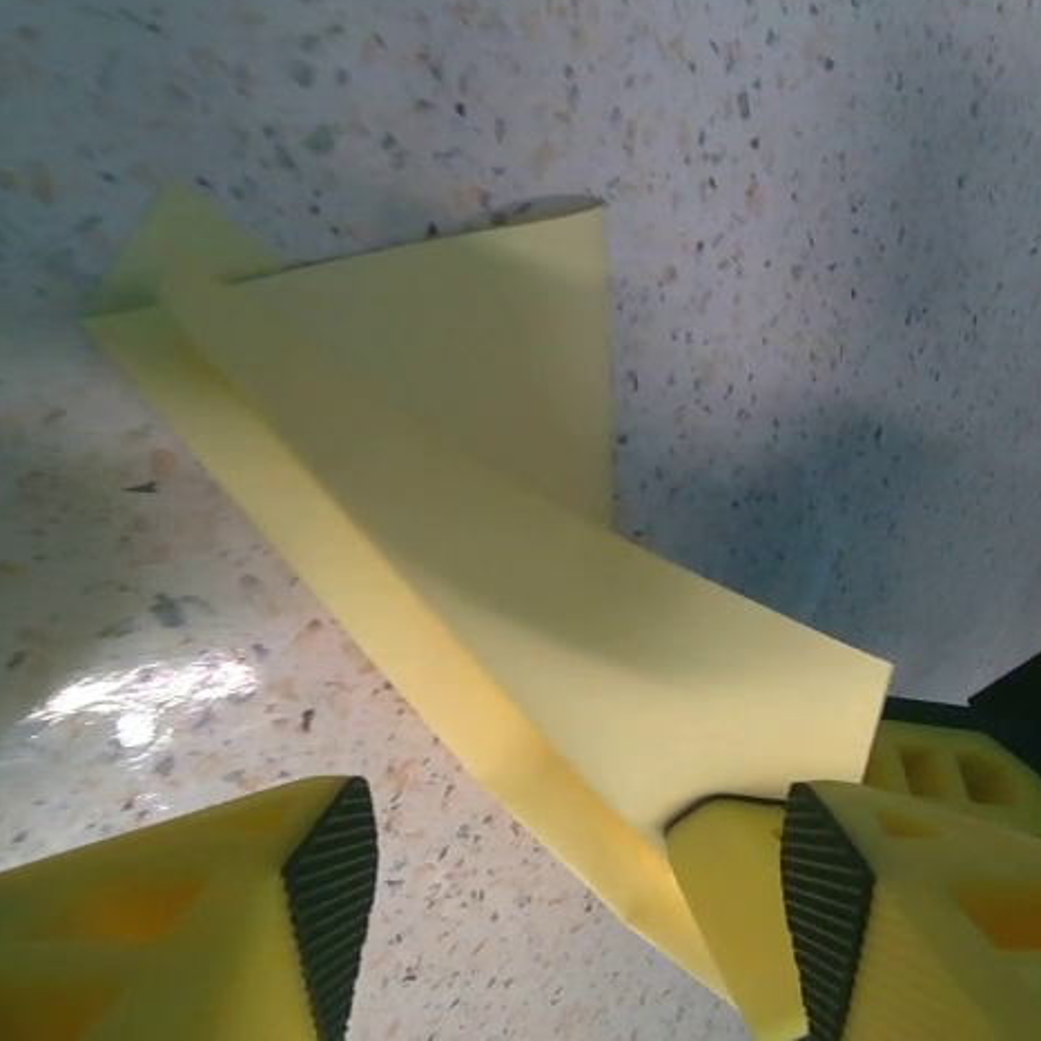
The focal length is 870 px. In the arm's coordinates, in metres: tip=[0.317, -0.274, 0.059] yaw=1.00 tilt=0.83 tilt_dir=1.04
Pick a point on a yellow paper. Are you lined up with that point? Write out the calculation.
Yellow paper: at (473, 533)
Going straight down, the gripper lands at: (329, 649)
Offset right in the picture ≈ 0.022 m
Offset up in the picture ≈ 0.013 m
Picture right, in the arm's axes = (cos(yaw), sin(yaw)) = (cos(1.00), sin(1.00)) = (0.540, 0.841)
Picture up, in the arm's axes = (-sin(yaw), cos(yaw)) = (-0.841, 0.540)
Move = offset right × picture right + offset up × picture up = 0.022 × (0.540, 0.841) + 0.013 × (-0.841, 0.540) = (0.001, 0.026) m
Goal = tip + move = (0.317, -0.274) + (0.001, 0.026) = (0.318, -0.248) m
Distance to move = √(0.001² + 0.026²) = 0.026 m
Lined up (within 0.02 m)? 0.026 ≥ 0.02, so no
